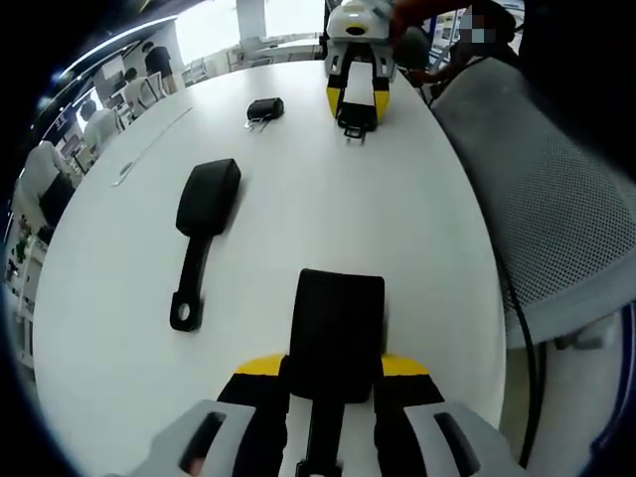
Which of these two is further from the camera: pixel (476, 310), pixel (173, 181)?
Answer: Pixel (173, 181)
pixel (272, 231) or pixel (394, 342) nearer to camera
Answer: Pixel (394, 342)
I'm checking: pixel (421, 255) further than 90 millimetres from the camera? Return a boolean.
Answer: True
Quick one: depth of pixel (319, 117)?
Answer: Around 262 millimetres
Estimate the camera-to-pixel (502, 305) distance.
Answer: Around 134 millimetres
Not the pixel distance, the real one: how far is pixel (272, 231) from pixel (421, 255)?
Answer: Around 122 millimetres
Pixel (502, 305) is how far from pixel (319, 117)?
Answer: Around 323 millimetres
